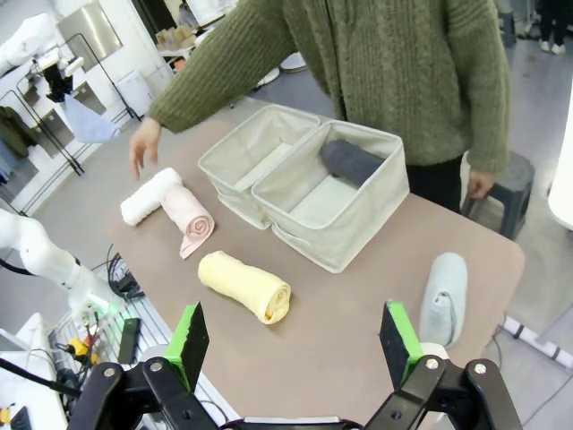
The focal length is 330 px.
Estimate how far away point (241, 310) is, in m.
0.670
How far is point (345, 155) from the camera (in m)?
0.730
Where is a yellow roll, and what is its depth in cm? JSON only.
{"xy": [265, 295], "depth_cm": 57.4}
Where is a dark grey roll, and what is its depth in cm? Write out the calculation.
Location: (346, 161)
Edges: (341, 177), (356, 146)
Span in the image = √((356 - 341)² + (177 - 146)²) = 34 px
Actual span ≈ 8.0 cm
Depth = focal length · actual span / span in the image = 330 · 8.0 / 34 = 77.6 cm
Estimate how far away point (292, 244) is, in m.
0.710
